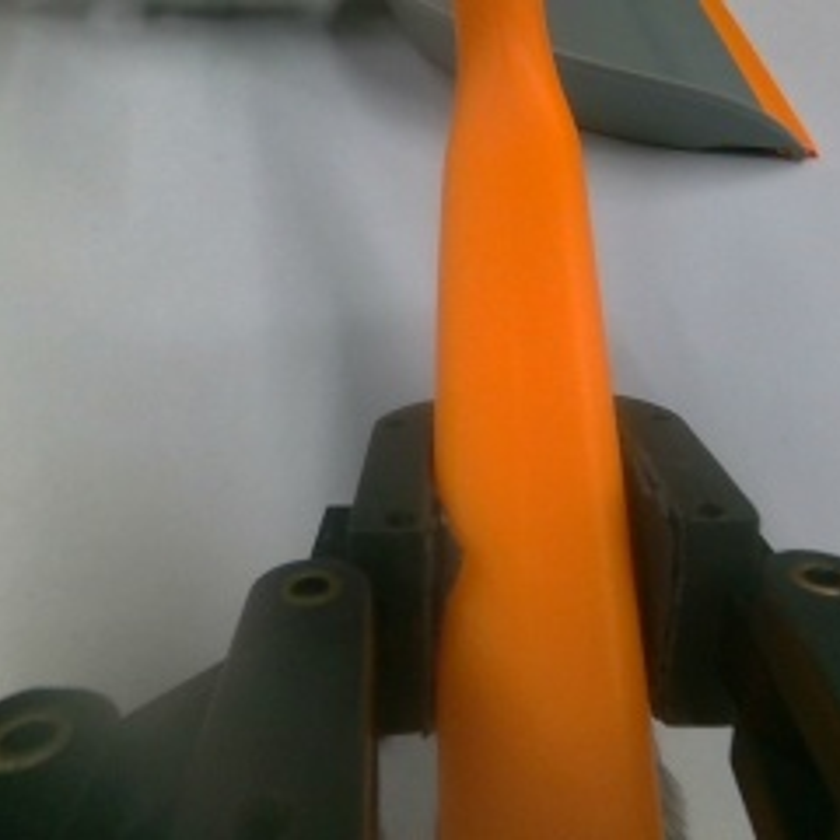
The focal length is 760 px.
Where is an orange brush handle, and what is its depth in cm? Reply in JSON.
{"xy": [544, 712], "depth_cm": 7.0}
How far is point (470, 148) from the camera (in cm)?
10.2
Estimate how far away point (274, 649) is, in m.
0.061
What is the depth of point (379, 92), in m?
0.252
